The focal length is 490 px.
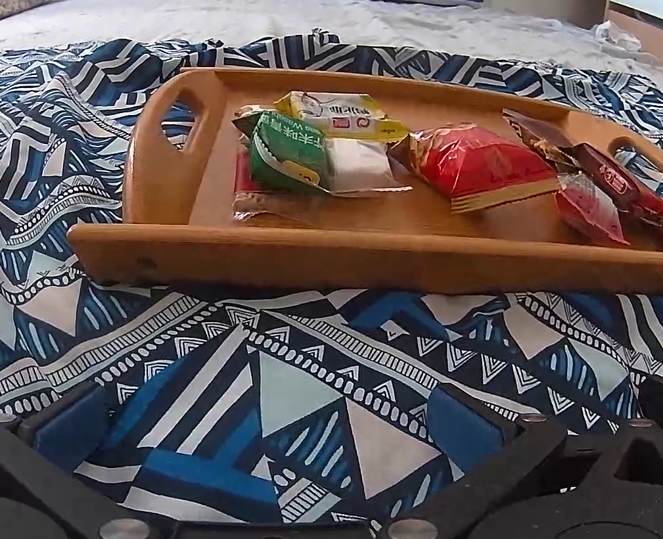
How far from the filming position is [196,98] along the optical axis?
31.1 centimetres

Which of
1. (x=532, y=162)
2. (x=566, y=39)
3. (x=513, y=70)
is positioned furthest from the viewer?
(x=566, y=39)

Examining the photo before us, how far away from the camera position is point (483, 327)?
19.0cm

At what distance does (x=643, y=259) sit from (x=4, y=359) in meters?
0.27

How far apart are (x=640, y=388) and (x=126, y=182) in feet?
0.76

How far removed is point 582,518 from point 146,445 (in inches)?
4.60

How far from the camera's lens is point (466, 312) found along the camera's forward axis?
0.20 metres

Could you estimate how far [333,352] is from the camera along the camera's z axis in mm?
172

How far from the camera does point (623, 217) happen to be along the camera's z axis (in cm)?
26.3

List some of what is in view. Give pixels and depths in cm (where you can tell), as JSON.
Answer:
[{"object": "white packet", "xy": [359, 164], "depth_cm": 23.9}, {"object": "bed", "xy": [157, 13]}, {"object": "green packet", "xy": [288, 152], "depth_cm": 22.3}, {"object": "yellow-and-white packet", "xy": [333, 109]}, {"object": "large red packet", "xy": [479, 161], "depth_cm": 22.5}, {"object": "wooden tray", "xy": [406, 261], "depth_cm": 19.2}]

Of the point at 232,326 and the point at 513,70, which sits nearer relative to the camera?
the point at 232,326

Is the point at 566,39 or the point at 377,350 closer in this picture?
the point at 377,350

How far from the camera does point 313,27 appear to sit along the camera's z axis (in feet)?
2.32

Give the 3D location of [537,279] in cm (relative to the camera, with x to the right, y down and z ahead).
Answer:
(9.0, 0.4, 20.1)

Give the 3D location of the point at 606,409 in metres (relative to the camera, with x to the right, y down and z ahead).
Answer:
(0.106, 0.052, 0.159)

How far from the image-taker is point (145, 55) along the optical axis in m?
0.39

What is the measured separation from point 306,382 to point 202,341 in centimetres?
4.0

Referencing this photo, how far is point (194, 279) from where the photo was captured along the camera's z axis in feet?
0.62
